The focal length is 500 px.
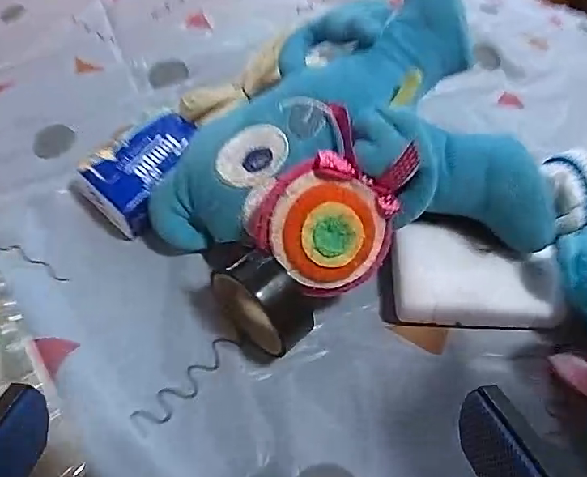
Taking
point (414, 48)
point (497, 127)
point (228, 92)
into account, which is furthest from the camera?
point (497, 127)

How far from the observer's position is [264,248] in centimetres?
21.5

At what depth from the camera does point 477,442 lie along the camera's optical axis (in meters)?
0.101

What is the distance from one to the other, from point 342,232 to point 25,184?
20.6 cm

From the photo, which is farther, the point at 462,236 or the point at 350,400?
the point at 462,236

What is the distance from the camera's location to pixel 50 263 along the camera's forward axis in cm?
25.1

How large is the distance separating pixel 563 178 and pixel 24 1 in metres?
0.545

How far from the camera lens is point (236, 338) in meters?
0.234

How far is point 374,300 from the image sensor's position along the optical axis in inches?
9.98

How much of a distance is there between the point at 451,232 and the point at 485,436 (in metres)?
0.175

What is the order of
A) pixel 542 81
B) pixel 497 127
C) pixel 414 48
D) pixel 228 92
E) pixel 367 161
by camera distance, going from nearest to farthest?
pixel 367 161 < pixel 414 48 < pixel 228 92 < pixel 497 127 < pixel 542 81

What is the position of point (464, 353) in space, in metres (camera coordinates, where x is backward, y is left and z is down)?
(-0.236, -0.087, 0.057)

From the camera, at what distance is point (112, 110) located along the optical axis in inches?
13.13

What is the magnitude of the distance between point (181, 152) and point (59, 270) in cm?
9.5

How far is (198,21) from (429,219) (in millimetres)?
271

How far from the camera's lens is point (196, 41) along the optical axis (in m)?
0.381

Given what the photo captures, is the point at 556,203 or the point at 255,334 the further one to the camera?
the point at 556,203

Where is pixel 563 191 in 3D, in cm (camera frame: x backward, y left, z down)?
(-25.5, -15.6, -2.7)

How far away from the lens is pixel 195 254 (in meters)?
0.263

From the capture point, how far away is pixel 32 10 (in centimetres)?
43.6

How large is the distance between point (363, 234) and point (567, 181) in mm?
139

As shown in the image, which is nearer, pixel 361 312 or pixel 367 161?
pixel 367 161

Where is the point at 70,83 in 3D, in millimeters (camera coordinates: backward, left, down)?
(-356, 177, -126)
